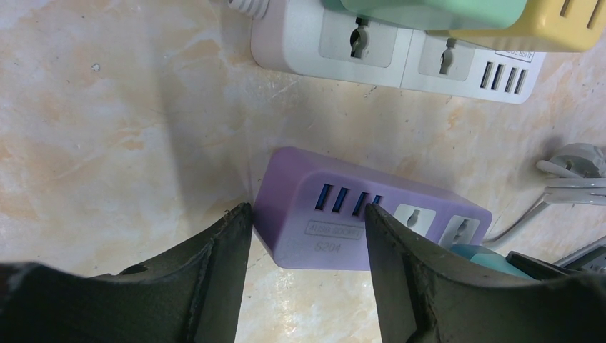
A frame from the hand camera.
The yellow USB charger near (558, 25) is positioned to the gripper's right.
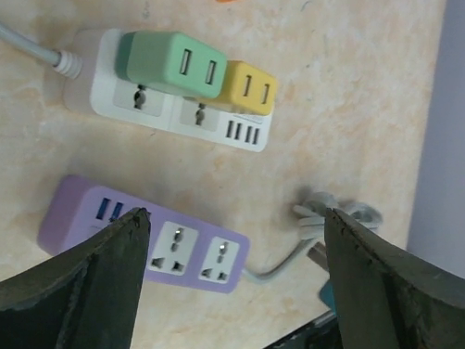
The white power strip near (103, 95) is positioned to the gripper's left.
